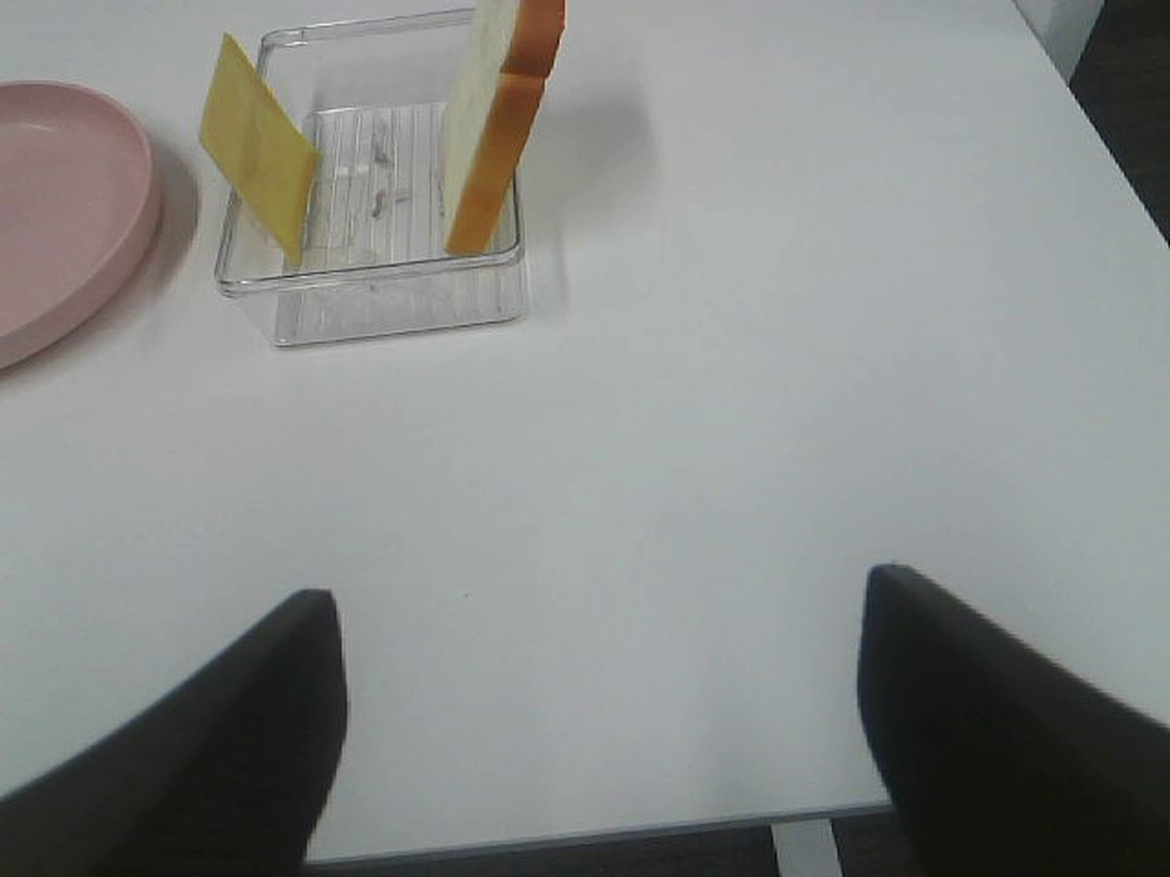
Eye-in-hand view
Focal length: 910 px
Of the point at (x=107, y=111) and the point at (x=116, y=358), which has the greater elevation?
the point at (x=107, y=111)
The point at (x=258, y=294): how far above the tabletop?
0.046 meters
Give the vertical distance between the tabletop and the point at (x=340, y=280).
0.046 meters
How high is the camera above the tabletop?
0.331 meters
